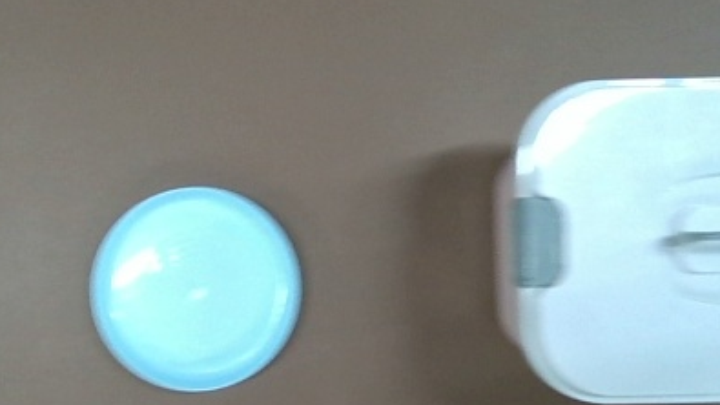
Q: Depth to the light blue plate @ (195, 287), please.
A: 65.8 cm
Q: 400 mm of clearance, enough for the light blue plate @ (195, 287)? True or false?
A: true
